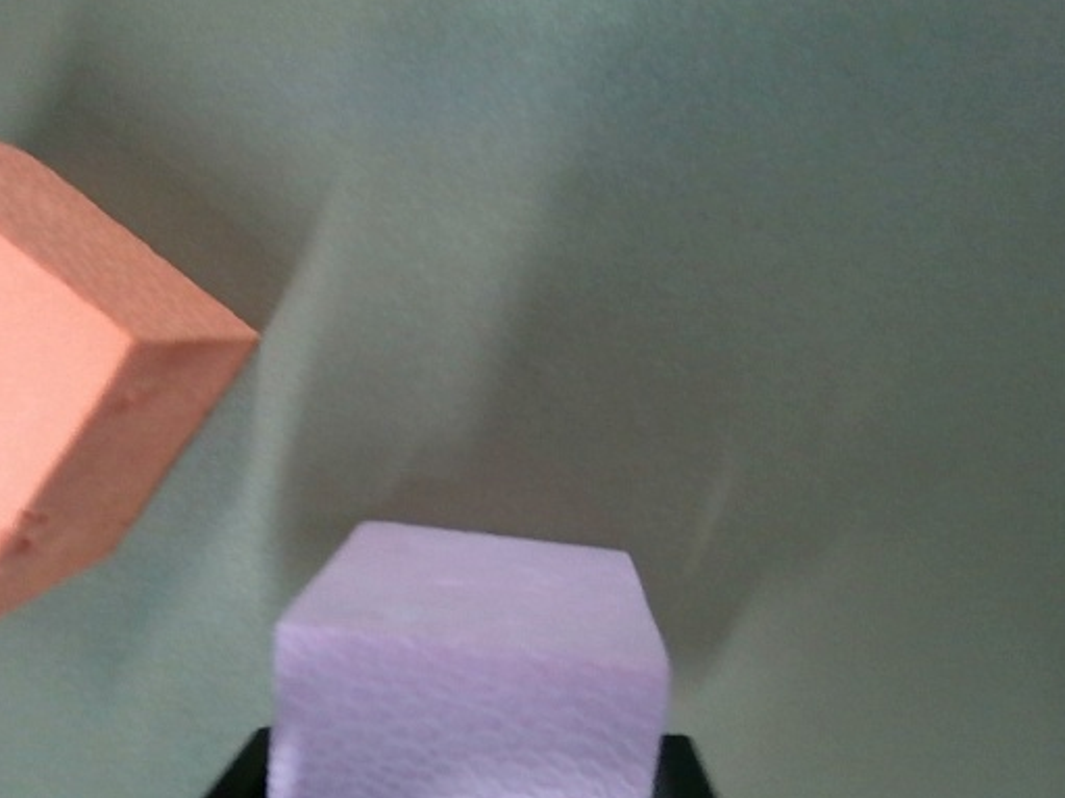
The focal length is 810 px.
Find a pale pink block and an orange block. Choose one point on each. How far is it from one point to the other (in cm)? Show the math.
Pale pink block: at (472, 684), depth ~ 11.7 cm
Orange block: at (38, 363), depth ~ 11.5 cm
Difference in the image plane ~ 7.7 cm
Depth difference = 11.7 - 11.5 = 0.2 cm
Straight-line distance = sqrt(difference in the image plane**2 + depth difference**2) = sqrt(7.7**2 + 0.2**2) = 7.7 cm
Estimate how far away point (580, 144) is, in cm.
16.3
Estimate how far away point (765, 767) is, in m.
0.192
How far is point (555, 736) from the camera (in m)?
0.119
